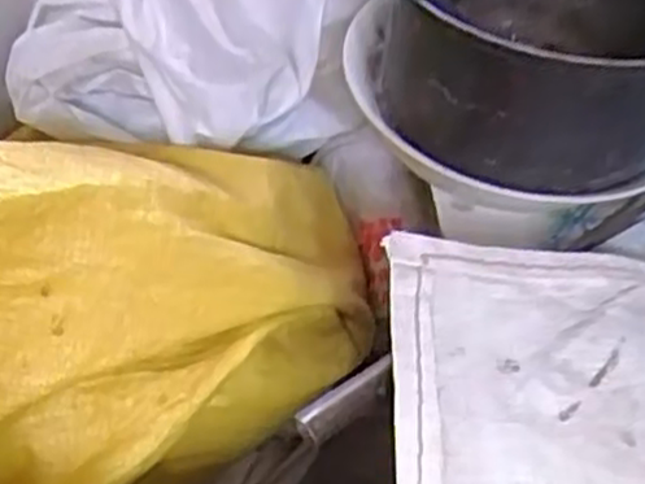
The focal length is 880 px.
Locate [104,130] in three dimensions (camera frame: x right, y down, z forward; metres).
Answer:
(-0.134, -0.069, 0.533)

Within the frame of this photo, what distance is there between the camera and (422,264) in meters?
0.437

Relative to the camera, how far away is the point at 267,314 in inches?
18.58

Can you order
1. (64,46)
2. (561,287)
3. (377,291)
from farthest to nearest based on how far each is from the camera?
(377,291) → (64,46) → (561,287)

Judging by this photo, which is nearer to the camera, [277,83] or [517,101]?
[517,101]

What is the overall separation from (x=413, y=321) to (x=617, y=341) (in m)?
0.094

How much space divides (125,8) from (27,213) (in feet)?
0.521

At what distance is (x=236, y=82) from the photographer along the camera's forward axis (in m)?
0.534

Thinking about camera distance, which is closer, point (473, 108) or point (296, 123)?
point (473, 108)

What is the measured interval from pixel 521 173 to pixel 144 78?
9.11 inches

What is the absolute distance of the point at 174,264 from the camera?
44.8 centimetres

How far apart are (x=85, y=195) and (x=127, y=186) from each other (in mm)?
24

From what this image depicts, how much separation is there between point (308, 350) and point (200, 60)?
0.185 m

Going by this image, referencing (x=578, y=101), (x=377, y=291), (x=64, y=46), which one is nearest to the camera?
(x=578, y=101)

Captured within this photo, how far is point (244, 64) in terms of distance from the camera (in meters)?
0.541

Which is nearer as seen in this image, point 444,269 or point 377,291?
point 444,269

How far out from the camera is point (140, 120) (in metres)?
0.560

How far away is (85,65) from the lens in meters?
0.516

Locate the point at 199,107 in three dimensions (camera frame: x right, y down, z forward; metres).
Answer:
(-0.075, -0.081, 0.529)

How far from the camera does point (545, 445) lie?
15.76 inches

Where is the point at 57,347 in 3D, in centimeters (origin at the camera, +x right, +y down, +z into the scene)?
(-12.9, 5.1, 41.7)

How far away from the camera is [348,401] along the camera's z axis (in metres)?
0.420
